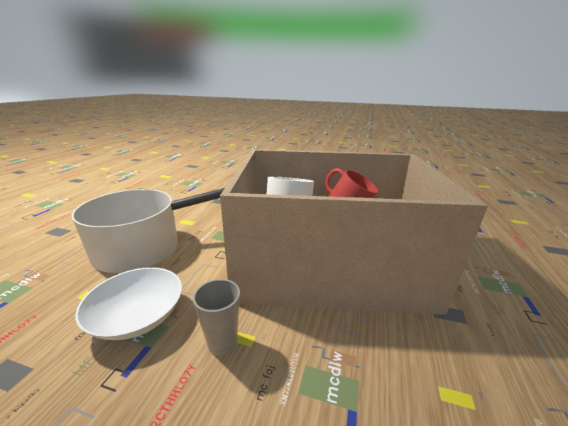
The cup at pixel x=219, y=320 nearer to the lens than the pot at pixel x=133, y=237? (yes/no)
yes
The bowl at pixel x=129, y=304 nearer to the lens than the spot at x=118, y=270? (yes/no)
yes
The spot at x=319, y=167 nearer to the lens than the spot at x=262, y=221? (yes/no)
no
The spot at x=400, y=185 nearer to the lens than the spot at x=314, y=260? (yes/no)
no
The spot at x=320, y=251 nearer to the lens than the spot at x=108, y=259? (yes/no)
yes
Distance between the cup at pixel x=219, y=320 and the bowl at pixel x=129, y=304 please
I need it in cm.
I'd say 23.4 cm.
